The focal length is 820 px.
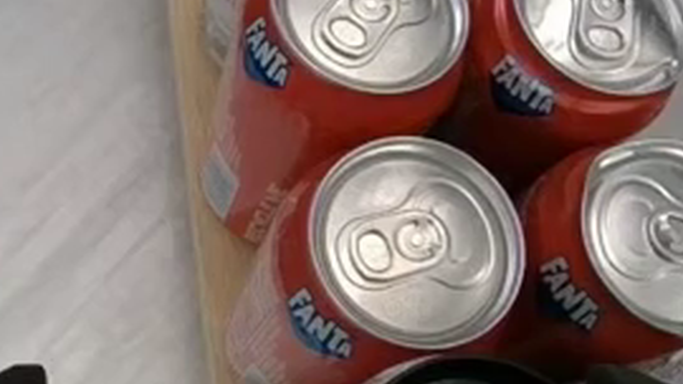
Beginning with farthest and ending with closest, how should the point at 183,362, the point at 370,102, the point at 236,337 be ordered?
the point at 183,362, the point at 236,337, the point at 370,102

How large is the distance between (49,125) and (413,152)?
211 millimetres

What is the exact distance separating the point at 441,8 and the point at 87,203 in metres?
0.189

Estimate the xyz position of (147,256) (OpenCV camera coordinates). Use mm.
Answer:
(-84, 28, 347)

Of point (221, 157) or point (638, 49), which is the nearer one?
point (638, 49)

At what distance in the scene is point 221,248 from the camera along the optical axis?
0.310 metres

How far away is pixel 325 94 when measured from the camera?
0.704 ft

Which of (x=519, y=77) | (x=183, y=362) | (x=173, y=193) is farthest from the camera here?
(x=173, y=193)

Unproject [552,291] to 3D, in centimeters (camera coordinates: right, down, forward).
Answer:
(5.3, 2.6, 21.8)

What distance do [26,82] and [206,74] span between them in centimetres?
9.0

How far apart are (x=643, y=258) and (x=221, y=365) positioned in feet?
0.499

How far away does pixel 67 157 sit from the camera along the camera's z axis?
35.3 cm

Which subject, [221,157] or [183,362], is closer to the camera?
[221,157]

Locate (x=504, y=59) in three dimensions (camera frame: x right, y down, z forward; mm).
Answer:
(44, -36, 238)

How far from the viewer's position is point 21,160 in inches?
13.67

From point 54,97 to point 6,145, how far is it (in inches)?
1.25

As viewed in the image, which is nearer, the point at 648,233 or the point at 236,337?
the point at 648,233

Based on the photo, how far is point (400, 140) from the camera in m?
0.207

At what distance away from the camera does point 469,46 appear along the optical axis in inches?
9.74

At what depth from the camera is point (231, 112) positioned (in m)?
0.250

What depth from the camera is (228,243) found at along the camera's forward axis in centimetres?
31.0

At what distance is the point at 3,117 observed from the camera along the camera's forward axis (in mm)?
352

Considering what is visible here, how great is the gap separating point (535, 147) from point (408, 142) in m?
0.055
